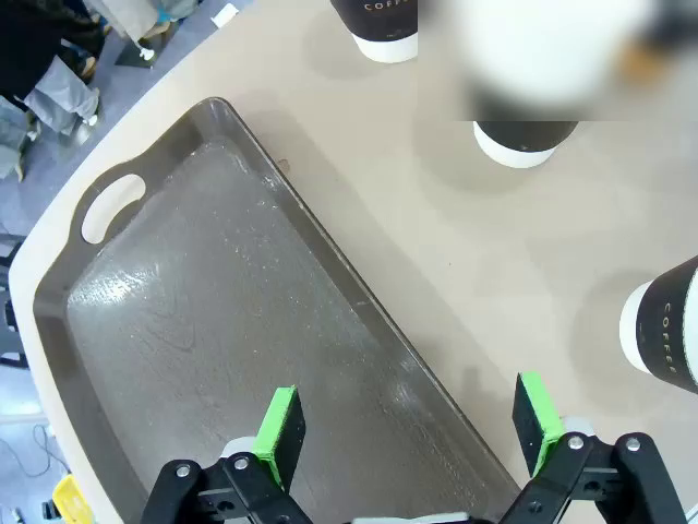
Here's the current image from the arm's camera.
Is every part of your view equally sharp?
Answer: No, a patch at the top right is heavily blurred while most of the rest is fairly clear.
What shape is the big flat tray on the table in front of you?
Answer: Rectangular with rounded corners
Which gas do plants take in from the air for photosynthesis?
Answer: Carbon dioxide
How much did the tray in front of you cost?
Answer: I can't tell what the tray cost from a photo.
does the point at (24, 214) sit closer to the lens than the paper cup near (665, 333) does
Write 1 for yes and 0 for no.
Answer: 0
